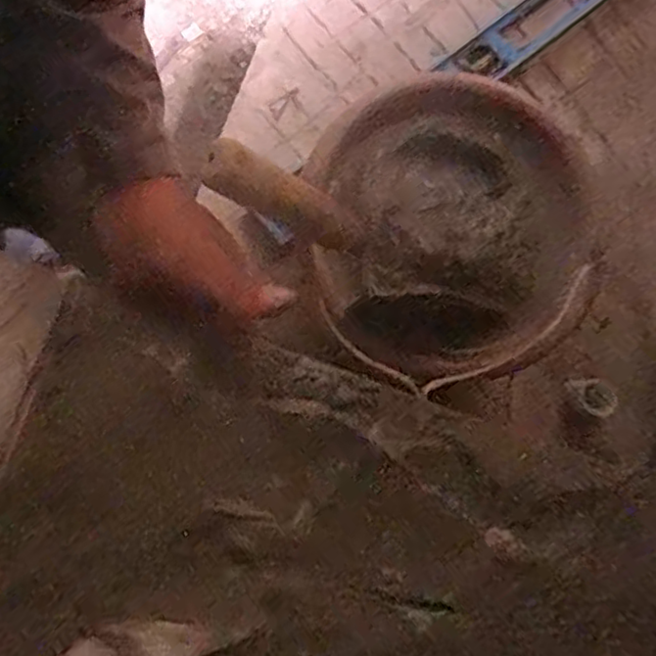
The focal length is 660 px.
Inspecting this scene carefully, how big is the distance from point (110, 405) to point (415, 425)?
184mm

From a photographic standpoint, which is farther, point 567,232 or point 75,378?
point 567,232

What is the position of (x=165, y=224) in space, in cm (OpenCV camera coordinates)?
(-9.7, -6.2, 38.0)

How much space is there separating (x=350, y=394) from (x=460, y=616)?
0.139 meters

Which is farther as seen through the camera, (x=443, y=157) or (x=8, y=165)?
(x=443, y=157)

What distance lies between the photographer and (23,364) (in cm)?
46.0

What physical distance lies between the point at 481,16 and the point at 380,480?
1.925ft

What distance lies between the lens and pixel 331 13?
73.4 cm

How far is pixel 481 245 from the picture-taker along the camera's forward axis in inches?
21.62

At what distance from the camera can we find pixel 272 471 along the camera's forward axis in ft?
1.294

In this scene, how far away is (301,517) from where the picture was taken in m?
0.396

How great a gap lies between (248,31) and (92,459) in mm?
1385

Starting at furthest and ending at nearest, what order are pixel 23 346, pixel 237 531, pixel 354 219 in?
pixel 354 219 → pixel 23 346 → pixel 237 531

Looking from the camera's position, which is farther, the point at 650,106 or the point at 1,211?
the point at 650,106

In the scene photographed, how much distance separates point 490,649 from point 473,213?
1.011ft

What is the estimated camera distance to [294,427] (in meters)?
0.395

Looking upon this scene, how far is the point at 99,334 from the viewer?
396 mm

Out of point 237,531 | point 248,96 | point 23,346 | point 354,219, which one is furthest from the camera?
point 248,96

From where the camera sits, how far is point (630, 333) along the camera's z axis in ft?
2.303

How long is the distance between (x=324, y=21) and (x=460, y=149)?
28.6cm

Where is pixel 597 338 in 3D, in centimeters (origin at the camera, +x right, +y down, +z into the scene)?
(26.6, 0.4, 70.6)

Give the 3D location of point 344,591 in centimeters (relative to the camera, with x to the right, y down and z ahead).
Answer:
(0.6, 14.7, 40.5)

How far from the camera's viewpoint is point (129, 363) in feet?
1.308
